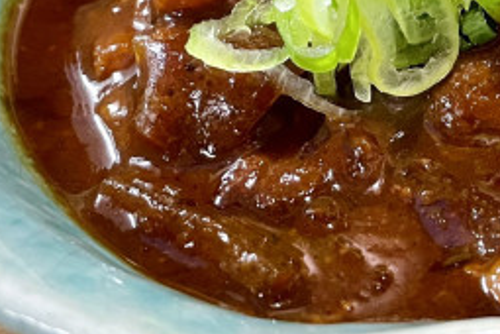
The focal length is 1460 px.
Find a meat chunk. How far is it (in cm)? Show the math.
Position in the image: (204, 244)
Opposite edges: (97, 193), (310, 295)
Size in pixels = √((310 - 97)² + (295 - 193)²) = 236 px
True size ≈ 2.3 cm
Distance from the camera = focal length · true size / size in pixels = 1460 · 2.3 / 236 = 14.2 cm
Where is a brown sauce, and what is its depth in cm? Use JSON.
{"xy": [432, 162], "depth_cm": 15.2}
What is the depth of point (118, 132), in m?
0.157
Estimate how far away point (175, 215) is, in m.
0.146
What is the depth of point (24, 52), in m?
0.164
